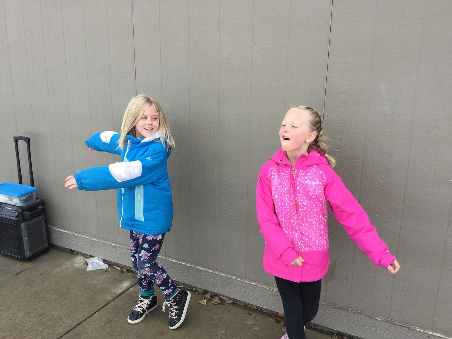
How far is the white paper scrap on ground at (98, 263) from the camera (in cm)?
376.8
